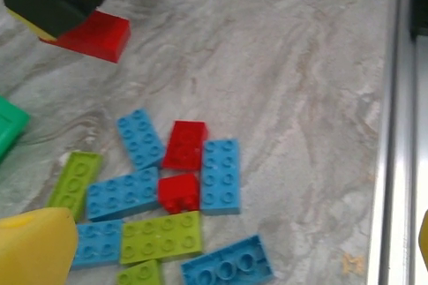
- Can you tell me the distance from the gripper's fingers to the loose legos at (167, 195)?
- About 203 millimetres
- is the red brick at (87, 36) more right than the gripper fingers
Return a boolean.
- False
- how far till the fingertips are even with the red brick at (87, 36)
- About 187 millimetres
